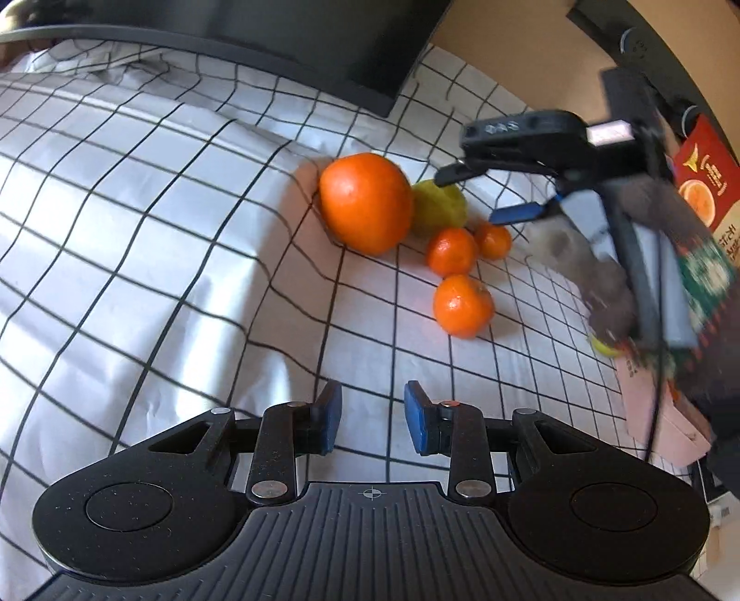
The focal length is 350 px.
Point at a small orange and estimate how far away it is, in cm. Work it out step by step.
Pixel: (463, 303)
Endpoints: (440, 283), (483, 326)
Size in pixels = sqrt((483 - 440)^2 + (326 - 283)^2) = 61 px
Real size: about 4.6 cm
Depth = focal length * real size / size in pixels = 350 * 4.6 / 61 = 26.4 cm
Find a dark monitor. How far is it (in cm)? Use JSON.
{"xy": [358, 51], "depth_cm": 22.1}
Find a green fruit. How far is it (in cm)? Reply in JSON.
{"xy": [438, 207], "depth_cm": 29.2}
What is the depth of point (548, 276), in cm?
42.9
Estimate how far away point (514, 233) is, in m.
0.386
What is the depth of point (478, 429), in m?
0.083
